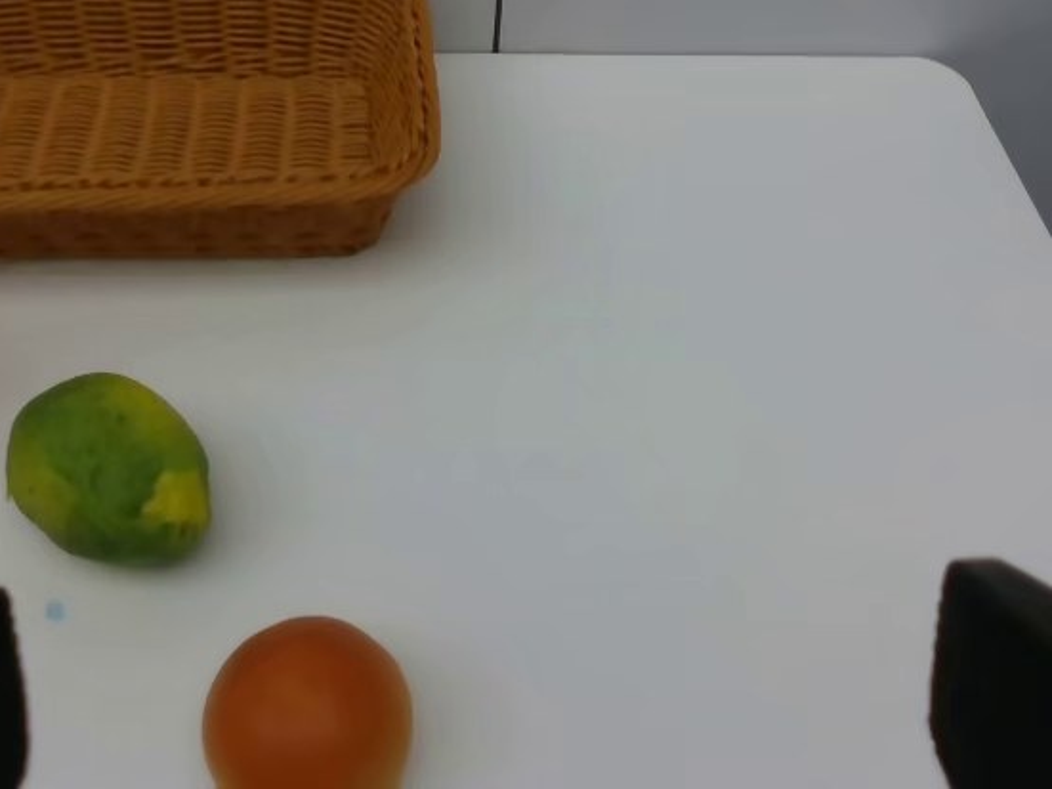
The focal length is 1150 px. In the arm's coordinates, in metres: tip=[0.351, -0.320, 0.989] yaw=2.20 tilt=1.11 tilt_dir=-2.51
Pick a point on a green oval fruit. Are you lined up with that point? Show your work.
Green oval fruit: pixel (107, 469)
Going straight down, the gripper lands: below the image
Error right in the image ≈ -0.117 m
Error up in the image ≈ 0.168 m
Image right, in the arm's axes = (cos(yaw), sin(yaw)) = (cos(2.20), sin(2.20)) = (-0.589, 0.808)
Image up, in the arm's axes = (-sin(yaw), cos(yaw)) = (-0.808, -0.589)
Move = error right × image right + error up × image up = -0.117 × (-0.589, 0.808) + 0.168 × (-0.808, -0.589) = (-0.067, -0.193) m
Goal = tip + move = (0.351, -0.320) + (-0.067, -0.193) = (0.284, -0.513) m
Distance to move = √((-0.067)² + (-0.193)²) = 0.204 m
Lined up (within 0.02 m)? 0.204 ≥ 0.02, so no
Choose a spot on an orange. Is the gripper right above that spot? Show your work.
Orange: pixel (308, 711)
Going straight down, the gripper lands: below the image
Error right in the image ≈ -0.044 m
Error up in the image ≈ 0.084 m
Image right, in the arm's axes = (cos(yaw), sin(yaw)) = (cos(2.20), sin(2.20)) = (-0.589, 0.808)
Image up, in the arm's axes = (-sin(yaw), cos(yaw)) = (-0.808, -0.589)
Move = error right × image right + error up × image up = -0.044 × (-0.589, 0.808) + 0.084 × (-0.808, -0.589) = (-0.042, -0.085) m
Goal = tip + move = (0.351, -0.320) + (-0.042, -0.085) = (0.309, -0.405) m
Distance to move = √((-0.042)² + (-0.085)²) = 0.095 m
Lined up (within 0.02 m)? 0.095 ≥ 0.02, so no
